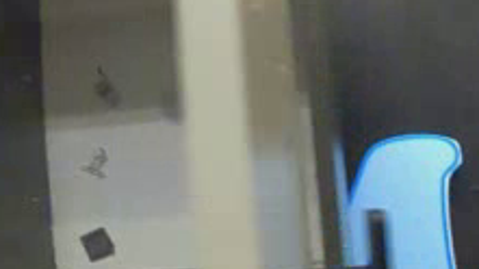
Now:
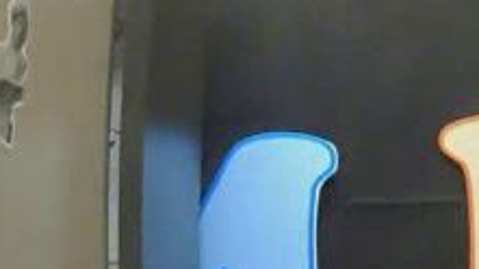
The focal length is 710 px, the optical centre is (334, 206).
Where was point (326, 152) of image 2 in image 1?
[449, 148]
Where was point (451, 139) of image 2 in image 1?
out of view
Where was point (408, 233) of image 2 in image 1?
out of view
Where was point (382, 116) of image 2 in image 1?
out of view
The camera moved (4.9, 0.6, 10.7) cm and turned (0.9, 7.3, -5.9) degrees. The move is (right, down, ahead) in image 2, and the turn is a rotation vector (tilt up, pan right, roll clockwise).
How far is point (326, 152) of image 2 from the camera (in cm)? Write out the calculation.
In image 1: (449, 148)
Lens distortion: too large to triangulate
Estimated depth: about 79.3 cm
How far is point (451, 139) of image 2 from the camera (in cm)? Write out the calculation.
In image 1: out of view, so can't triangulate
Estimated depth: about 79.4 cm
